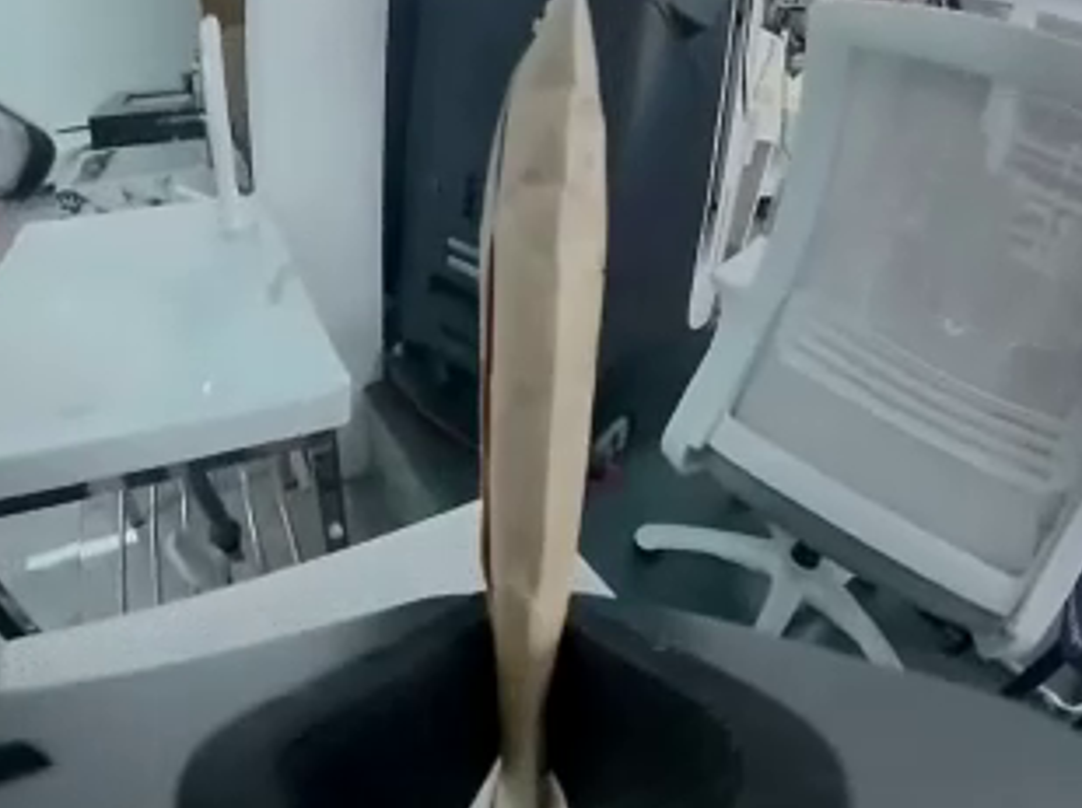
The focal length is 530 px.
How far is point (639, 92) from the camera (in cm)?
73.4
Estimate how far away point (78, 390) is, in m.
0.46
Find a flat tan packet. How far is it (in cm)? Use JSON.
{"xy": [541, 365], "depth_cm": 7.7}
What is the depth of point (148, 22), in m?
2.29
